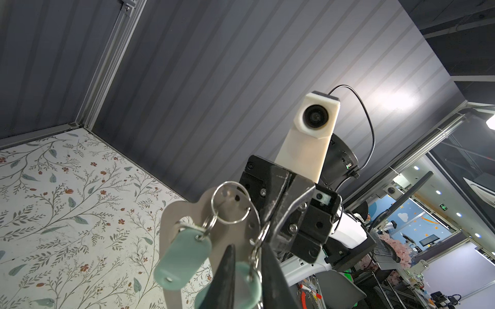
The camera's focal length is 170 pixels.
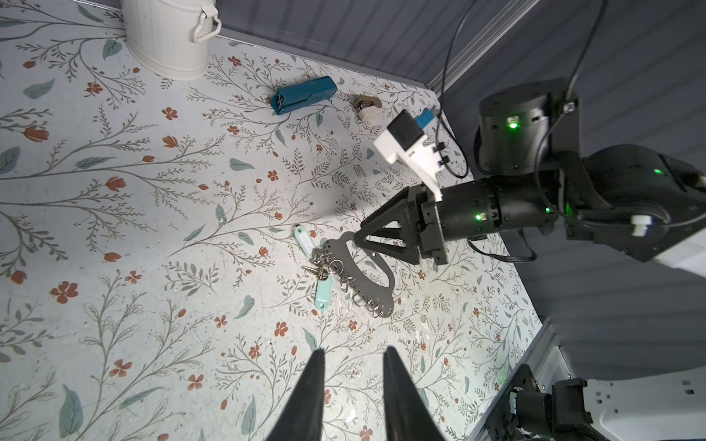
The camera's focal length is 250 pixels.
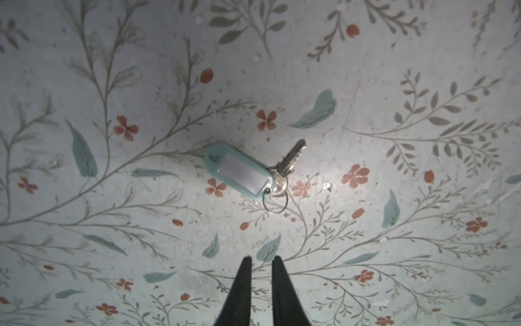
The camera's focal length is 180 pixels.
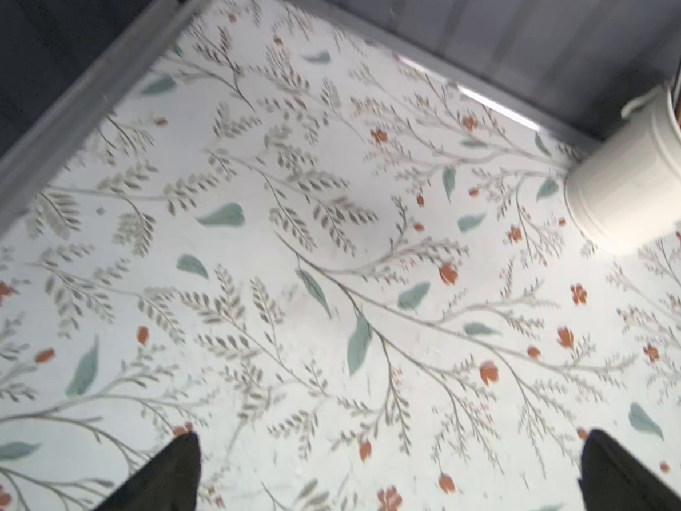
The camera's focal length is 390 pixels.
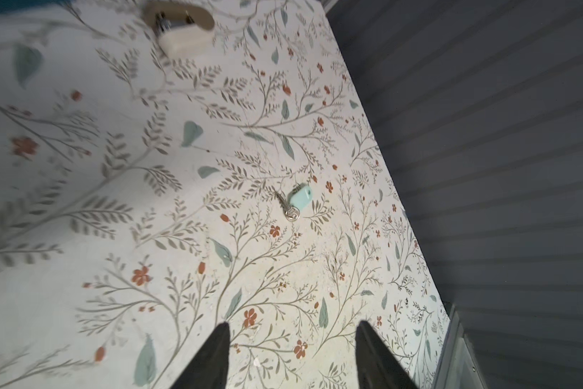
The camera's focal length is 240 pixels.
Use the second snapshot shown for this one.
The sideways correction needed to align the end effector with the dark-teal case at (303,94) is 3.1 inches left.
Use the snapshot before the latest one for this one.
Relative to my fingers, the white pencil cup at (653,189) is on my right.
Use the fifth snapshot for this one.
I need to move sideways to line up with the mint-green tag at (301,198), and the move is 0.7 inches right.
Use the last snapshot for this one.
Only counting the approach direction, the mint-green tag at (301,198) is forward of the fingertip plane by 8.8 inches.
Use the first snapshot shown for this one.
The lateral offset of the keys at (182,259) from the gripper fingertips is 1.3 inches left.
